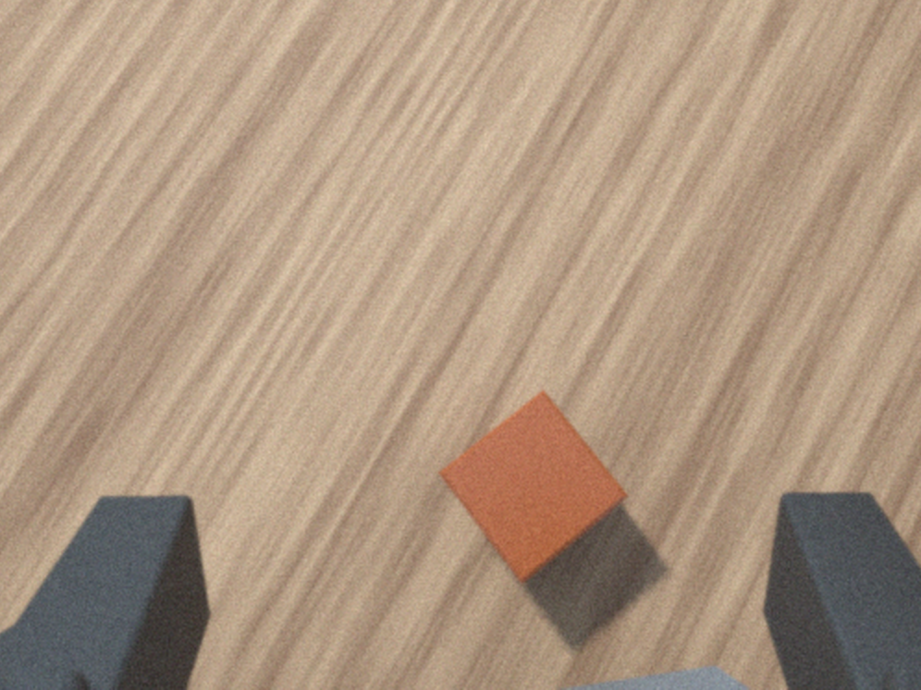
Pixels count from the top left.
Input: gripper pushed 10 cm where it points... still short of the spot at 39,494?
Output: no
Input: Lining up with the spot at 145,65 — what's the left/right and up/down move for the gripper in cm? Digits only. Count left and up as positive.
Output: (6.9, 1.8)
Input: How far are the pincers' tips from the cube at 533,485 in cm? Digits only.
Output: 5.4
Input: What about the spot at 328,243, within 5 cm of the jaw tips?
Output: no
